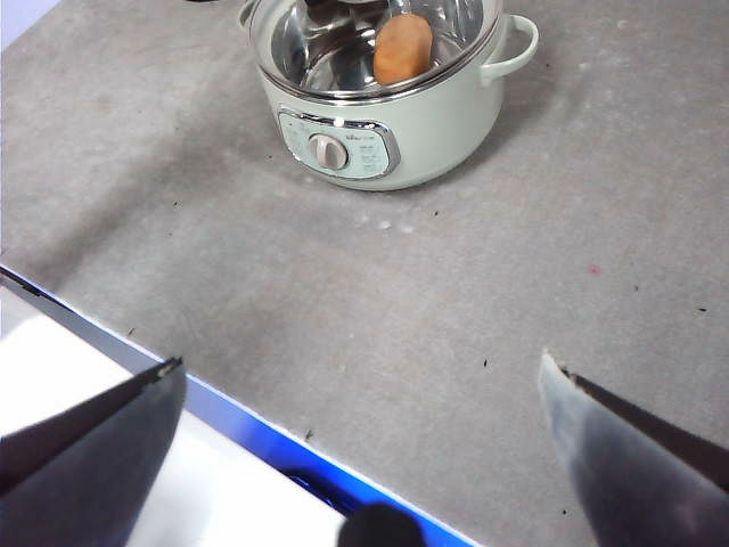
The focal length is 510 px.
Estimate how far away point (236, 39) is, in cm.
72.1
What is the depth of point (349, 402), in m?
0.442
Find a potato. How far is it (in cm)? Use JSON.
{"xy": [403, 48], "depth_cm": 50.8}
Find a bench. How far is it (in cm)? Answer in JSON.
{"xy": [456, 320], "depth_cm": 46.3}
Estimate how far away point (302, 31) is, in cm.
56.1
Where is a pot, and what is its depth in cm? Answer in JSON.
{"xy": [387, 125], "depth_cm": 44.5}
